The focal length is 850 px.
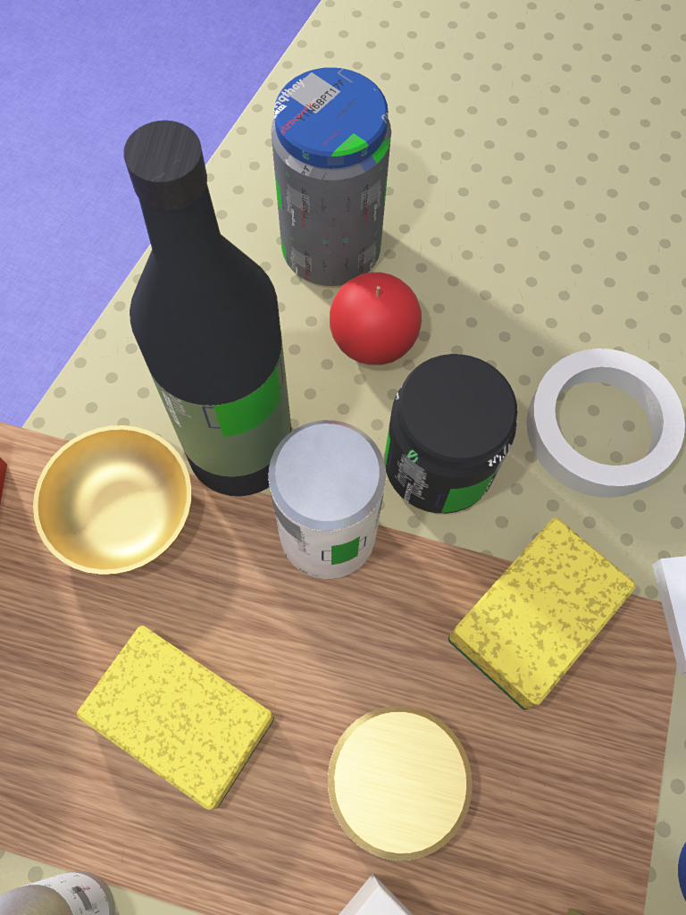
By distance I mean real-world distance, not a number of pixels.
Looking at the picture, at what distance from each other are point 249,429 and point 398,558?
0.496 ft

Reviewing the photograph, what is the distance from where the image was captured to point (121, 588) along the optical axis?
1.865 ft

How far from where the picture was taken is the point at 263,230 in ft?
2.22

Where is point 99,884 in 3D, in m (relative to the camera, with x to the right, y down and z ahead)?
(-0.141, 0.248, 0.492)

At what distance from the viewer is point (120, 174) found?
1445 mm

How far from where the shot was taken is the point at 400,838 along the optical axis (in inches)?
18.99

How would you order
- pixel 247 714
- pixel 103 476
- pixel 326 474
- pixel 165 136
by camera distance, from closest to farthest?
pixel 165 136 < pixel 326 474 < pixel 247 714 < pixel 103 476

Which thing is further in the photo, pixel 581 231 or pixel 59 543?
pixel 581 231

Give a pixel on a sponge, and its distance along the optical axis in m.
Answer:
(541,614), 0.529 m

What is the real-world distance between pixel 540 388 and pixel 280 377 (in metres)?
0.21

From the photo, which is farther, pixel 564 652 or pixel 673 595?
pixel 673 595

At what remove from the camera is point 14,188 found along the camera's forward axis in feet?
4.70

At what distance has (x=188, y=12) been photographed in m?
1.58

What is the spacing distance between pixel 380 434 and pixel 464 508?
0.268ft

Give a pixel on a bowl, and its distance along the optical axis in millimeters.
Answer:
(112, 499), 587 millimeters

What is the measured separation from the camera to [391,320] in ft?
1.91

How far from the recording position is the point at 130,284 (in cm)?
65.6

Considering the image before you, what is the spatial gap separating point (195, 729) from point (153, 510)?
0.505ft

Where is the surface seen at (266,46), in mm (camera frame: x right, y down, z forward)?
(-140, -754, 1556)
